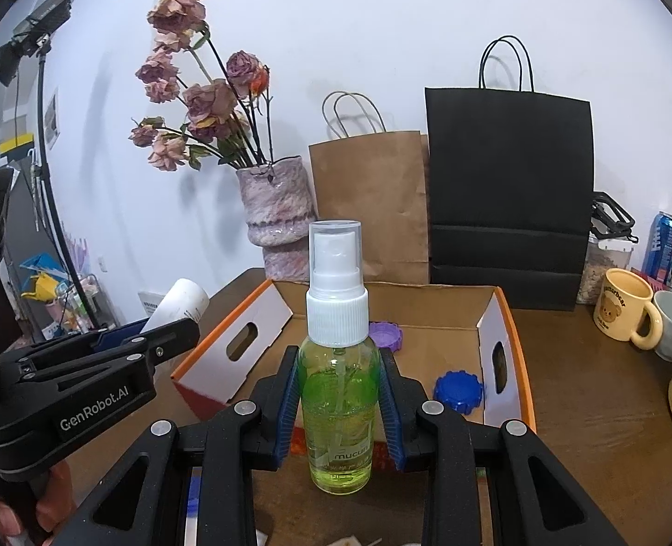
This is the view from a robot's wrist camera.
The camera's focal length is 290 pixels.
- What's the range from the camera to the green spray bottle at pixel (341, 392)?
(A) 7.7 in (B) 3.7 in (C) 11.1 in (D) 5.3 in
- B
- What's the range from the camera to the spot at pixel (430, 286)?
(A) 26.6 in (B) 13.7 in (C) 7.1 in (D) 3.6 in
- B
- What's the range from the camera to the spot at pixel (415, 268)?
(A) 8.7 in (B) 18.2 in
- B
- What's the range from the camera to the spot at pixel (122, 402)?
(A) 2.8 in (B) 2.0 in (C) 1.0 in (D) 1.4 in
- A
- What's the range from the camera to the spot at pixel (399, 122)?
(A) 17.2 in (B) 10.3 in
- A
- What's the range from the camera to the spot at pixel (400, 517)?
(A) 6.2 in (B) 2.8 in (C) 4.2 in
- A
